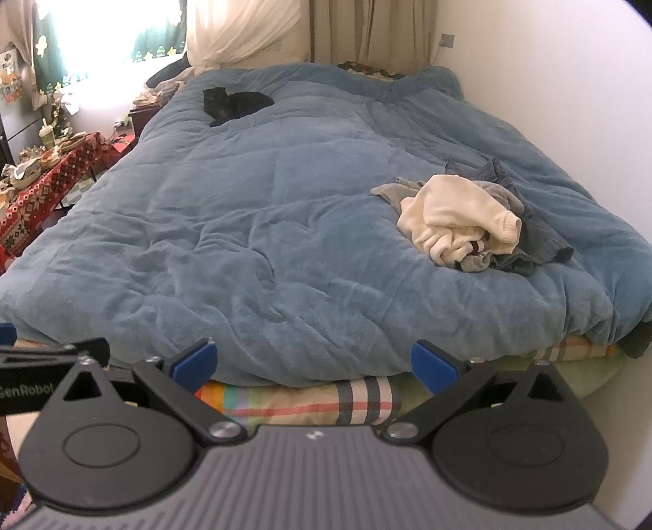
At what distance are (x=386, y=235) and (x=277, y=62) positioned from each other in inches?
68.15

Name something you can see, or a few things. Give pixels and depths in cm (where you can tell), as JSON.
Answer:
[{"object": "black cat", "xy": [234, 104], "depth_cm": 120.1}, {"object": "blue duvet", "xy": [253, 228], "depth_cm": 53.8}, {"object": "cream knitted garment", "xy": [461, 212]}]

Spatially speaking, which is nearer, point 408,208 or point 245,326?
point 245,326

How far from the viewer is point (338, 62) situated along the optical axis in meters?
1.606

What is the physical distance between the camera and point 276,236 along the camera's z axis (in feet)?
1.685

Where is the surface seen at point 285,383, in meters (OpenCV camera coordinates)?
(-0.044, 0.156, 0.387)

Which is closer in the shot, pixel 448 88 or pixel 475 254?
pixel 475 254

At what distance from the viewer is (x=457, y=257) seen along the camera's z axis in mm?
441

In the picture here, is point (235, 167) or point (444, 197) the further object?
point (235, 167)

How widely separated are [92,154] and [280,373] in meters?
1.724

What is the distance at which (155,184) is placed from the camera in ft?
2.325

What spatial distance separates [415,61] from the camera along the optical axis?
1.553 m

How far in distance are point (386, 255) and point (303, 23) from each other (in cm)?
177.7

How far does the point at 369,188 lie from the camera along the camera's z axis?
0.587 m

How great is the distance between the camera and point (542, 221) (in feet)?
1.752

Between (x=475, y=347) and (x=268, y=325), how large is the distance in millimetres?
296

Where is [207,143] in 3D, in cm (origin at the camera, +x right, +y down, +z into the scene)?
(-38.0, -43.4, 92.9)

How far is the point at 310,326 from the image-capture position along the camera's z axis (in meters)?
0.389
